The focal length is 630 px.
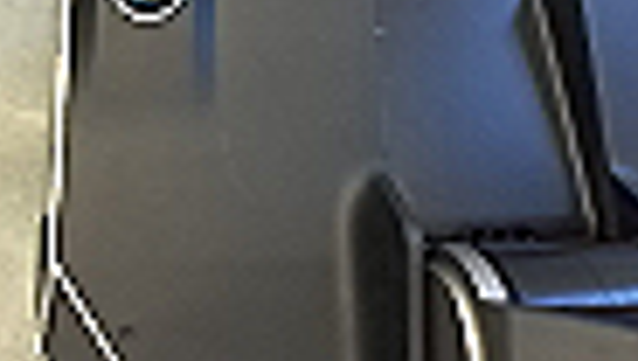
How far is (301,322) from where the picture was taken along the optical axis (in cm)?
42.7

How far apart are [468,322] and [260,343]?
135mm

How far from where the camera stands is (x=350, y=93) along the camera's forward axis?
18.17 inches

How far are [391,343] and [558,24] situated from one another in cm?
32.5

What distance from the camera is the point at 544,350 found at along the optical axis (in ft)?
1.137

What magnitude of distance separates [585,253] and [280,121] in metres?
0.220

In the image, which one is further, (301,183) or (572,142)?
(572,142)

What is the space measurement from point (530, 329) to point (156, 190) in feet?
0.805

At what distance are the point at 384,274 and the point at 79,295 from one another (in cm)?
19.7

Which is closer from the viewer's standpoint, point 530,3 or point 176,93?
point 176,93

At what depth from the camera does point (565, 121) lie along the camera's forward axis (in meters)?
0.545

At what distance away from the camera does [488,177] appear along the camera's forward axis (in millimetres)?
517

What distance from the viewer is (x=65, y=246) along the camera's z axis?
40.6 cm

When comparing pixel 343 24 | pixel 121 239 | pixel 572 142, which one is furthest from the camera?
pixel 572 142

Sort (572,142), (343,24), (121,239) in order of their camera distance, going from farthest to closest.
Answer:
1. (572,142)
2. (343,24)
3. (121,239)

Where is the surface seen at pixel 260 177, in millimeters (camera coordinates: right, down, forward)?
(-41, -3, 437)

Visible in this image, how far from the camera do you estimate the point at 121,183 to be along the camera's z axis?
16.42 inches

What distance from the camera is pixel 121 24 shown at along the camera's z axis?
42.5cm

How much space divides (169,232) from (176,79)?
10.5 cm

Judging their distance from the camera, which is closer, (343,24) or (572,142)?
(343,24)

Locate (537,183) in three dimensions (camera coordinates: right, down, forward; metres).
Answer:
(0.181, 0.002, 0.530)

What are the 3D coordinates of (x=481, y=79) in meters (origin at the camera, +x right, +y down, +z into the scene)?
(0.140, -0.087, 0.539)

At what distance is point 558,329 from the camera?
339mm
